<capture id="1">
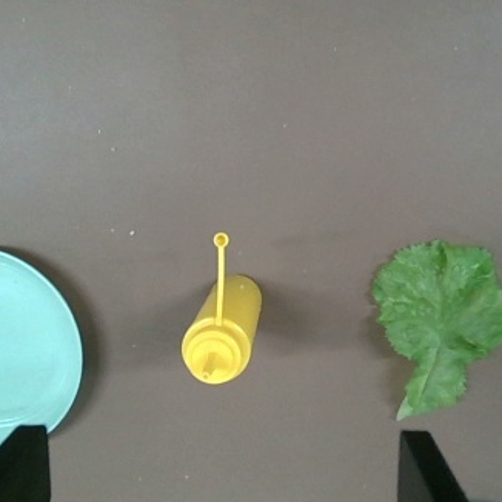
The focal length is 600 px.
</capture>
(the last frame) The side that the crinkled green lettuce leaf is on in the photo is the right.
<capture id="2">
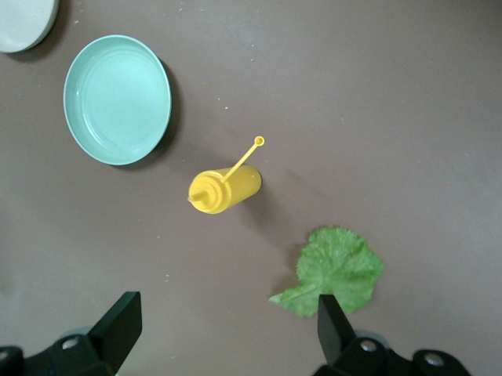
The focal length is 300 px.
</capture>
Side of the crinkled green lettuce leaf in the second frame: right.
